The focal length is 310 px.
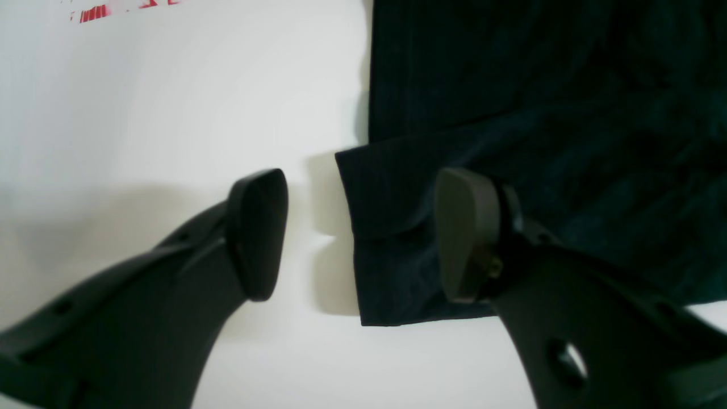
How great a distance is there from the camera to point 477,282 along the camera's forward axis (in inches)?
3.27

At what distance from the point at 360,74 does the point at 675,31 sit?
170 millimetres

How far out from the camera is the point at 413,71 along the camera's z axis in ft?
0.558

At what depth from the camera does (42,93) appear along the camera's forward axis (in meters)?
0.198

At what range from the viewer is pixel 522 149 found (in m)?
0.170

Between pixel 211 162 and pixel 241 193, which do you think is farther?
pixel 211 162

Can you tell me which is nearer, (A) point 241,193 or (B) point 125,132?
(A) point 241,193

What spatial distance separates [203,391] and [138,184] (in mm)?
137

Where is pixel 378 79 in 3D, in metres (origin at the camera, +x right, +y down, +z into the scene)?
(0.005, -0.071, 0.170)

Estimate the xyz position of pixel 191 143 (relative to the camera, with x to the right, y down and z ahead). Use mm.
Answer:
(-108, -39, 186)

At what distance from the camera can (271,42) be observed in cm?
17.6

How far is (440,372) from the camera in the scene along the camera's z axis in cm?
17.8

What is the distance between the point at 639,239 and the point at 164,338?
0.219 meters

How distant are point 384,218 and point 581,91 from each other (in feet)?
0.421

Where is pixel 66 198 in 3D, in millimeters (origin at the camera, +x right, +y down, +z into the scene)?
(-199, -6, 200)

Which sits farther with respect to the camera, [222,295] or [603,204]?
[603,204]

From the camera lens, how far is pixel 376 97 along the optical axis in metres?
0.171

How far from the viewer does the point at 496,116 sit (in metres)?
0.171

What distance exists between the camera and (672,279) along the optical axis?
0.167m

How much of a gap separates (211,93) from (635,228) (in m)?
0.254

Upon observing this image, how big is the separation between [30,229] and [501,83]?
12.43 inches
